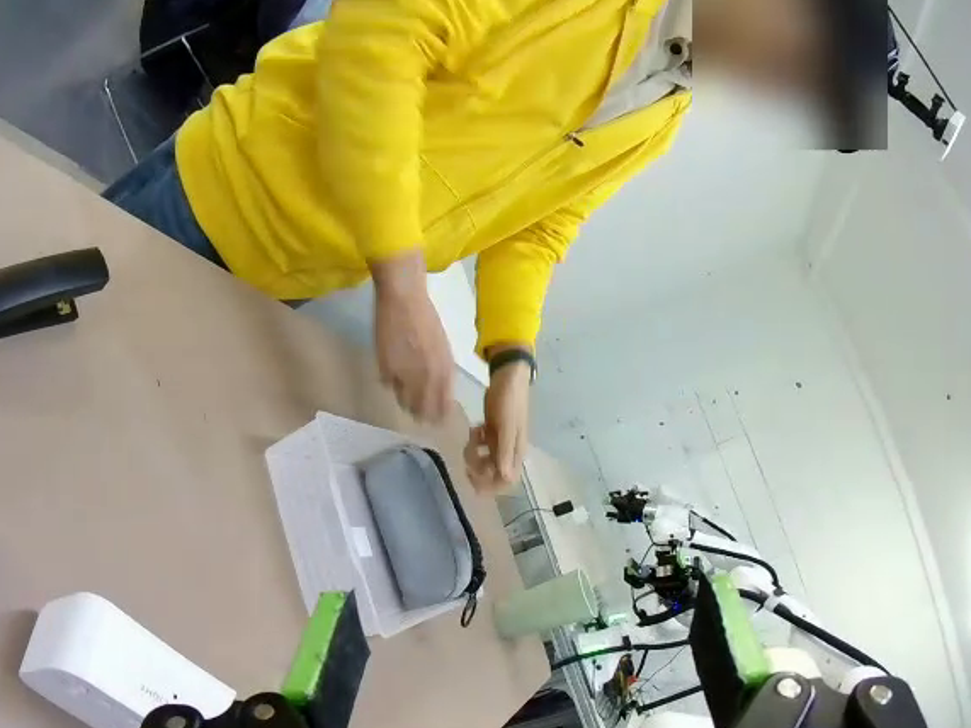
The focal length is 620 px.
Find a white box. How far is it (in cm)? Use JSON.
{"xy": [332, 534], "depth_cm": 53.2}
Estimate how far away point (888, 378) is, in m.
2.759
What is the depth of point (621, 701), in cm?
222.2
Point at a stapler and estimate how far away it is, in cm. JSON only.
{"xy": [17, 298], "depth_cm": 29.7}
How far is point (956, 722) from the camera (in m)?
2.604
